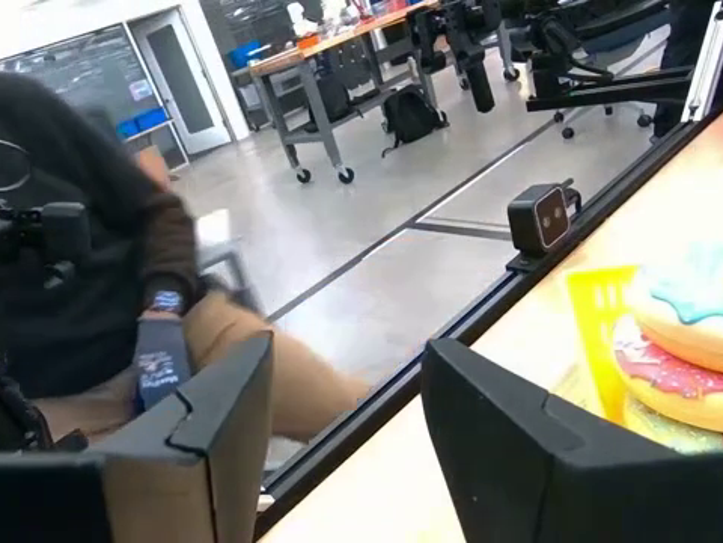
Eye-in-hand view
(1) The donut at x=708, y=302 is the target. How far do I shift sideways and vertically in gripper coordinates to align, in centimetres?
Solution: Right 15.0 centimeters, down 2.5 centimeters.
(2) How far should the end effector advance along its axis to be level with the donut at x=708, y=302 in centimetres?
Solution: Approximately 8.1 centimeters.
